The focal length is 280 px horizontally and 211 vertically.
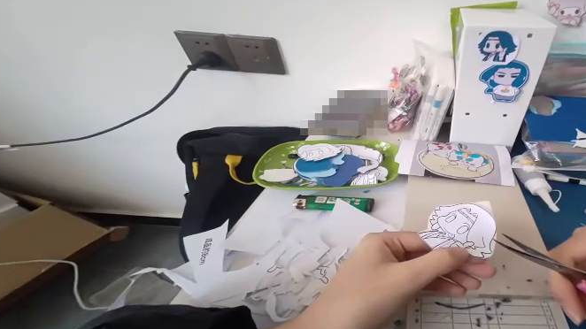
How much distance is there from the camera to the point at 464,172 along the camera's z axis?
29.0 cm

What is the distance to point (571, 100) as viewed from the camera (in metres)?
0.27

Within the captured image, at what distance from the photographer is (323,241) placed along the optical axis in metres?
0.29

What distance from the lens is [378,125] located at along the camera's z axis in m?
0.47

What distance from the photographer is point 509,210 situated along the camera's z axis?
9.32 inches

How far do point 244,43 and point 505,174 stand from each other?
0.53 m

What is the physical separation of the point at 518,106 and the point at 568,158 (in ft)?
0.34

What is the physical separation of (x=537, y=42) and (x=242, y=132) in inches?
22.77

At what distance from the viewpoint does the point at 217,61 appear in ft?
2.02

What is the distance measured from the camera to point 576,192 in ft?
0.80

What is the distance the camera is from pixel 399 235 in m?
0.19

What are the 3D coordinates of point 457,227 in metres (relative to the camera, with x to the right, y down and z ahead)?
(0.109, 0.062, 0.175)

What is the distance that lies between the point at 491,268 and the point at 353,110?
40.6 centimetres

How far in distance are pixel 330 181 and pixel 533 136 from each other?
25.5 cm

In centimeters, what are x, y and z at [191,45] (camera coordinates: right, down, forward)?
(-16.7, -28.8, 61.7)

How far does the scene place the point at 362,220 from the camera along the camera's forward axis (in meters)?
0.30

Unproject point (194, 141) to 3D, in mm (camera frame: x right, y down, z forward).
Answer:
(-186, -67, 733)
